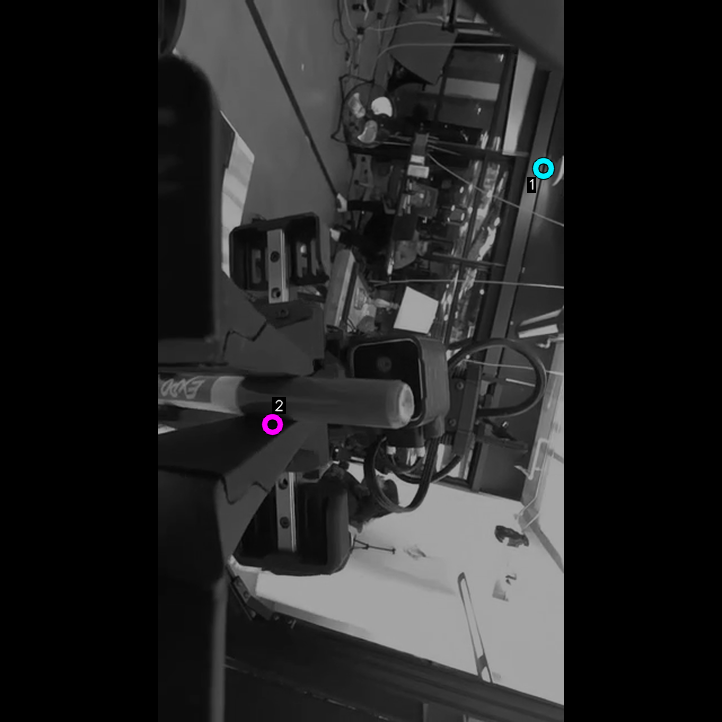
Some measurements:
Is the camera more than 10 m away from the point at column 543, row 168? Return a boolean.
False
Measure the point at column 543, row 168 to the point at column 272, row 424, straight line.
5.39 m.
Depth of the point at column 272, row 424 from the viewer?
0.09 m.
